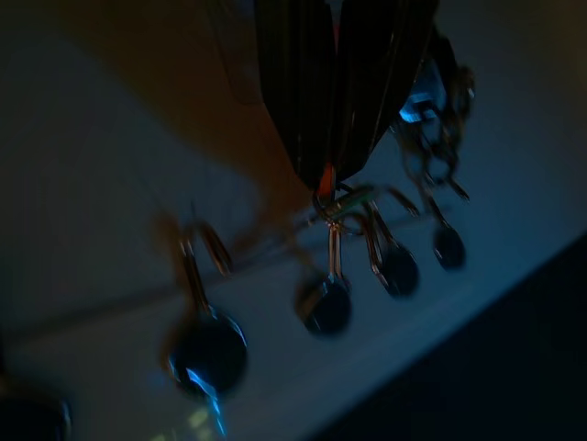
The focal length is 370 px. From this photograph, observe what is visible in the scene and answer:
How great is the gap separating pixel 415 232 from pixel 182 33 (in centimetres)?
11.8

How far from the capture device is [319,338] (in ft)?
0.39

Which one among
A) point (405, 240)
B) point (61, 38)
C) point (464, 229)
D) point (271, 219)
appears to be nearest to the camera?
point (61, 38)

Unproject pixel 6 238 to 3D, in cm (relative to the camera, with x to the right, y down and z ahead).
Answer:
(-5.9, 0.2, 7.3)

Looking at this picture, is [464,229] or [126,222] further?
[464,229]

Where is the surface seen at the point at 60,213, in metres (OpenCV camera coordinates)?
(-0.052, -0.003, 0.080)

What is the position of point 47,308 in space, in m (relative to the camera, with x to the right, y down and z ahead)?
(-0.052, 0.017, 0.075)

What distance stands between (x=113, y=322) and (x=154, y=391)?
0.02 m

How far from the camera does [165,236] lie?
9.3 cm

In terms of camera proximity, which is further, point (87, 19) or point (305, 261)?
point (305, 261)

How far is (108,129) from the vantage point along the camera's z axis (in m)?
0.09

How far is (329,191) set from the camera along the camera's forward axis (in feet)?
0.33

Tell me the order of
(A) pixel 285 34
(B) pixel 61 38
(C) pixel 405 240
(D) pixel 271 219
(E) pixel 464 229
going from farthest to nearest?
(E) pixel 464 229 → (C) pixel 405 240 → (D) pixel 271 219 → (B) pixel 61 38 → (A) pixel 285 34

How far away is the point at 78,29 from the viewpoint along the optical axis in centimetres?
8.7

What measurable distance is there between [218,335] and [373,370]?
0.218 feet

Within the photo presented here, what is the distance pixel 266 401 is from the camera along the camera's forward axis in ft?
0.34

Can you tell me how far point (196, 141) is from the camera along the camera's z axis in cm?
10.2

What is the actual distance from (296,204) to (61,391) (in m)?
0.08

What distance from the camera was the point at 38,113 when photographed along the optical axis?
0.08 meters

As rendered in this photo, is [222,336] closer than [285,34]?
No

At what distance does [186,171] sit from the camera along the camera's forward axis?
0.325 feet

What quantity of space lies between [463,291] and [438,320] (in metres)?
0.03
